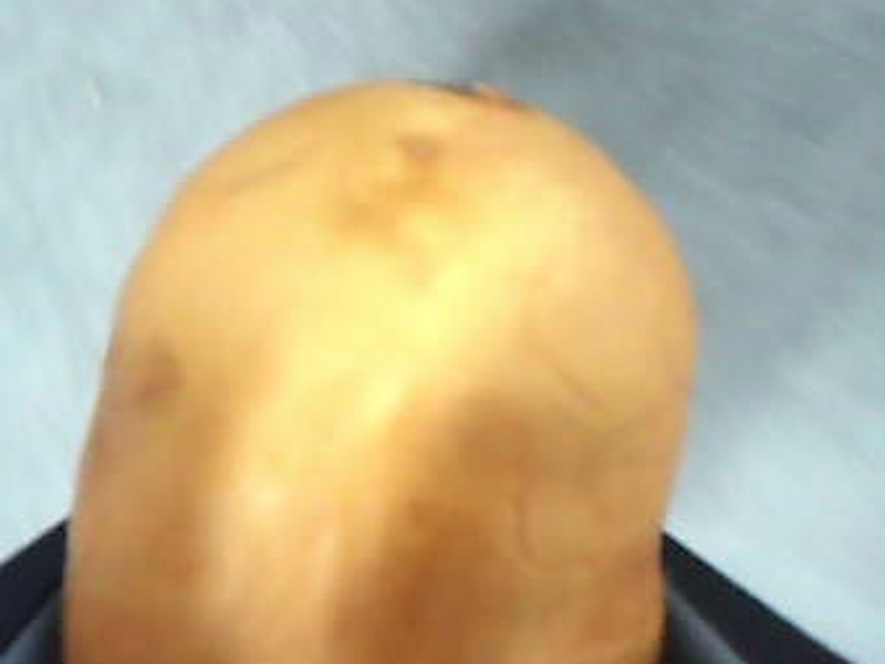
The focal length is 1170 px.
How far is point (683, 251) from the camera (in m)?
0.186
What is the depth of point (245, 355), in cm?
8.7
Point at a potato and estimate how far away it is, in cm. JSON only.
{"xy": [381, 462], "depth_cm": 8.3}
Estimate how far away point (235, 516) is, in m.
0.084
